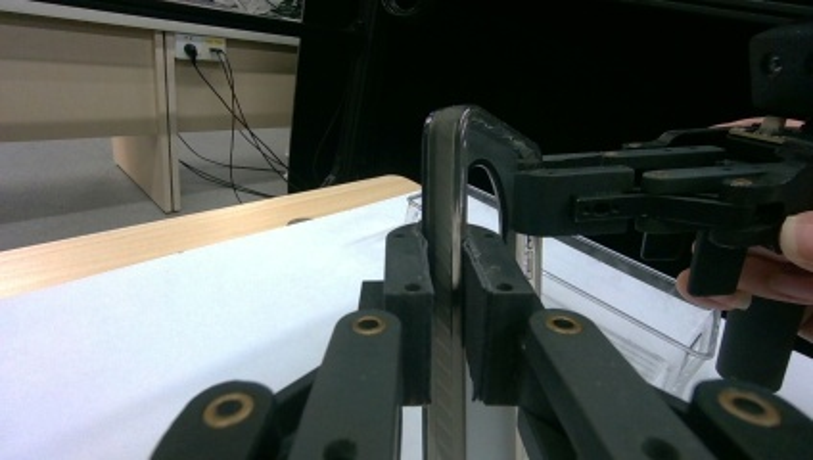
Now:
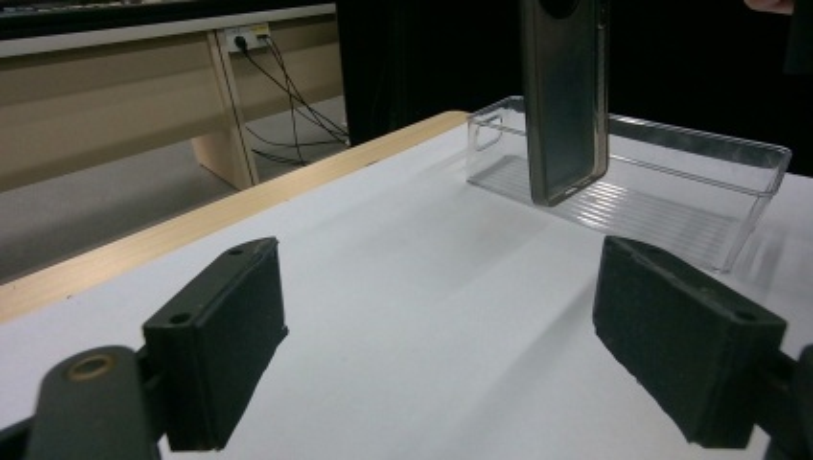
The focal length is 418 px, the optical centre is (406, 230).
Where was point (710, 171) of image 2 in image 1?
[644, 304]
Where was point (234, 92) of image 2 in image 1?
[172, 99]
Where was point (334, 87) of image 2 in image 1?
[282, 117]
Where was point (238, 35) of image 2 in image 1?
[190, 43]
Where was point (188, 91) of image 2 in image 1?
[118, 86]
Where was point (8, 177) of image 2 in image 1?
out of view
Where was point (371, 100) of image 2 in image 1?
[318, 139]
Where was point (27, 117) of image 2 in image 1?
out of view
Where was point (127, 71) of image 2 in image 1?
[46, 49]
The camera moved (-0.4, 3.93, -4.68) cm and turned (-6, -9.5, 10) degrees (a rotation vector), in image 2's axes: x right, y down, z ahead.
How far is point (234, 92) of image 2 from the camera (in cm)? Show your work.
Same point in image 1: (172, 99)
Lens distortion: small
Corrected for the turn = (172, 99) rotated by (6, 9.5, -10) degrees = (229, 97)
Shift in x = 229 - 234 = -5 px, too small to triangulate
Depth ≈ 159.5 cm
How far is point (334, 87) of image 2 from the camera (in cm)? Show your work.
Same point in image 1: (282, 117)
Lens distortion: small
Corrected for the turn = (282, 117) rotated by (6, 9.5, -10) degrees = (330, 91)
Shift in x = 330 - 334 = -4 px, too small to triangulate
Depth ≈ 183.4 cm
